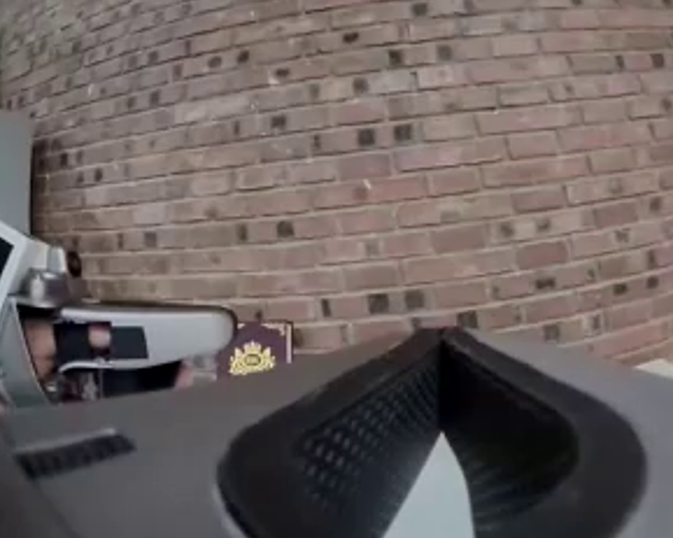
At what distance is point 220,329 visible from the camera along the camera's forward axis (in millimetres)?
227

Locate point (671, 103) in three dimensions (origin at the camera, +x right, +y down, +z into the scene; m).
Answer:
(0.775, -0.342, 0.512)

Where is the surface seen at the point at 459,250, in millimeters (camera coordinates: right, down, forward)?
(252, -31, 705)

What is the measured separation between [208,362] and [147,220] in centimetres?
37.0

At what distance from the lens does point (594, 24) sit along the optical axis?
52.9cm

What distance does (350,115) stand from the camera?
0.720m

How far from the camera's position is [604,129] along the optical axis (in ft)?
1.887

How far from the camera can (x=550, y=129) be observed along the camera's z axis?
23.99 inches

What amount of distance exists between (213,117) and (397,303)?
607 millimetres

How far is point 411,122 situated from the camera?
68.8cm

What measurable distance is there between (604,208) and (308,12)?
83.8 centimetres

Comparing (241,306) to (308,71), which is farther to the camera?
(241,306)

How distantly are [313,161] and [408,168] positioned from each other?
8.30 inches

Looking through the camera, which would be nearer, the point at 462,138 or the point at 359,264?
the point at 462,138

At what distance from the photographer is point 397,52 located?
66.9cm

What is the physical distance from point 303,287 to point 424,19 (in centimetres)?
66.6

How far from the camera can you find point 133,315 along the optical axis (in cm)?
20.7

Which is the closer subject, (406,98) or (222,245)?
(406,98)

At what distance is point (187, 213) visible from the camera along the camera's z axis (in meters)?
0.857

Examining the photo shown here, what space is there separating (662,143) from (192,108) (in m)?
1.151

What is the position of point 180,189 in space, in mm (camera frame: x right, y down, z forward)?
(-385, -173, 855)
